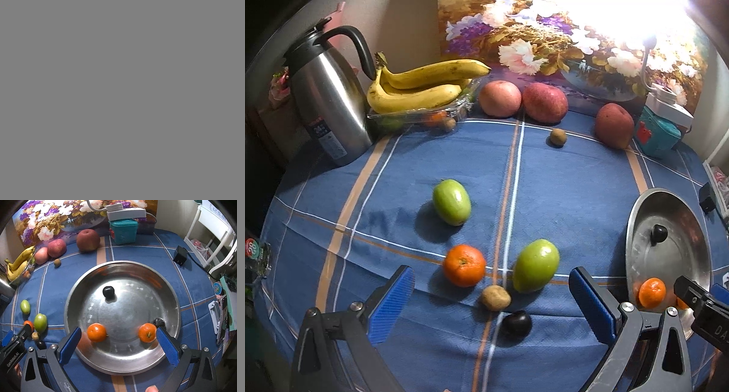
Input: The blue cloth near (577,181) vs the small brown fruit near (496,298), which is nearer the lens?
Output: small brown fruit
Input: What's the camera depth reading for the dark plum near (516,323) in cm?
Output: 13.9
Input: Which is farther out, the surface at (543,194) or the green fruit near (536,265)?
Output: surface at (543,194)
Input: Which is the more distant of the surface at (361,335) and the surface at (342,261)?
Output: surface at (342,261)
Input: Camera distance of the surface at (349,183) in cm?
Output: 23.4
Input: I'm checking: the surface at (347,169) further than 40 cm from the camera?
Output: Nope.
